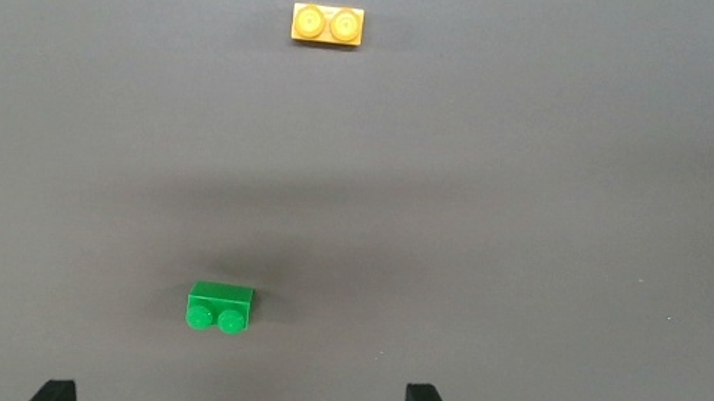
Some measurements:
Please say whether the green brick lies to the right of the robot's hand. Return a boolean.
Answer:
False
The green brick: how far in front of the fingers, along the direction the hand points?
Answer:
About 38.8 cm
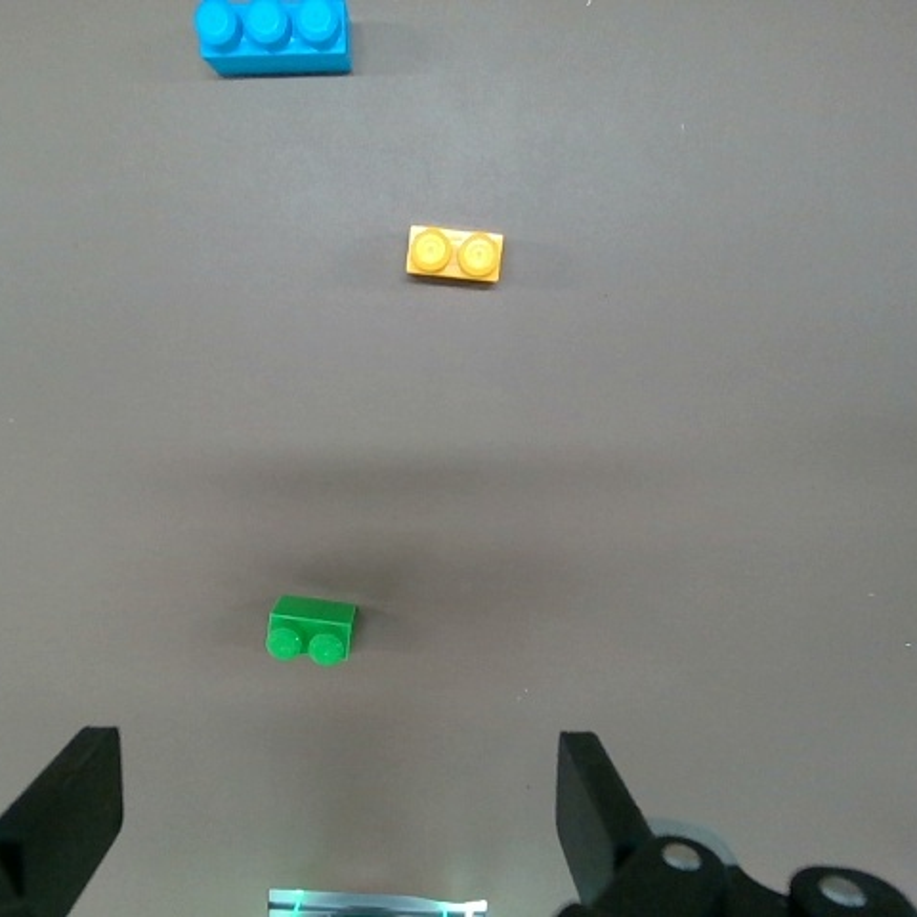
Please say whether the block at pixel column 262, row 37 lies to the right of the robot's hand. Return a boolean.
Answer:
False
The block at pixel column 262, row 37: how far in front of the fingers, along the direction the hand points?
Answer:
About 32.1 cm
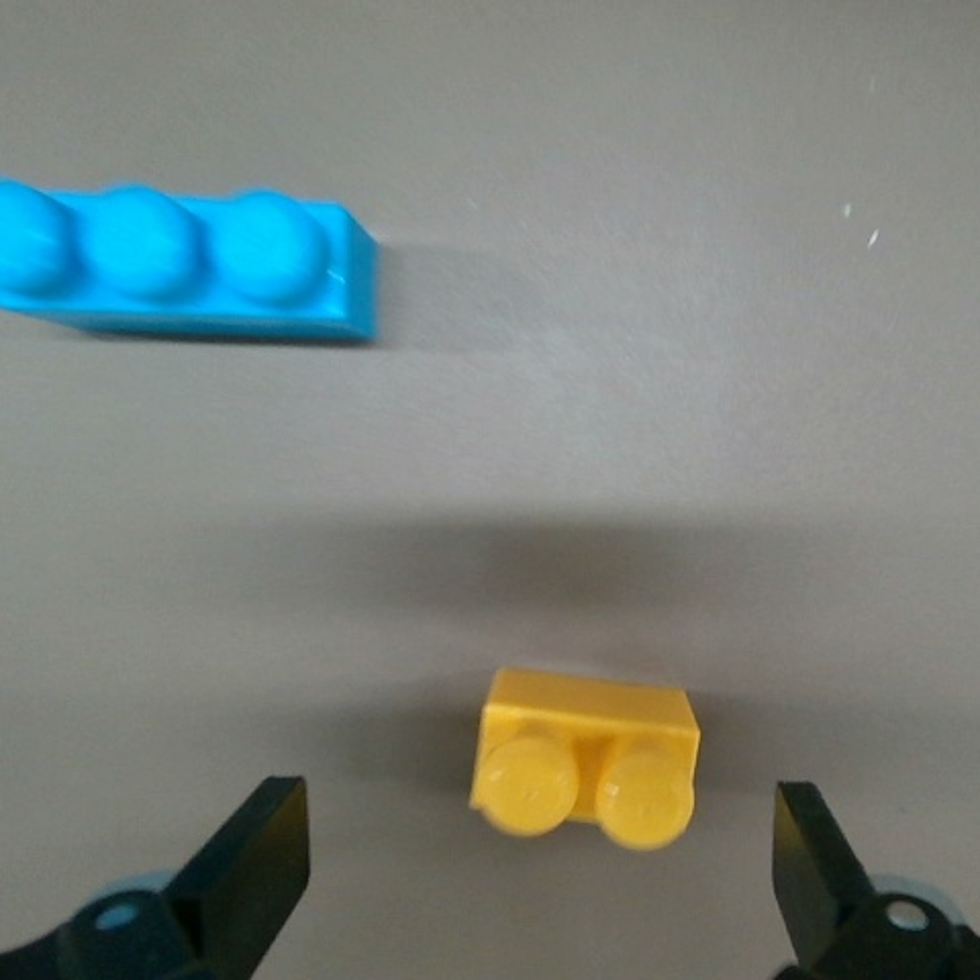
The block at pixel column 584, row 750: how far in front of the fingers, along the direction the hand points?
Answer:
About 6.6 cm
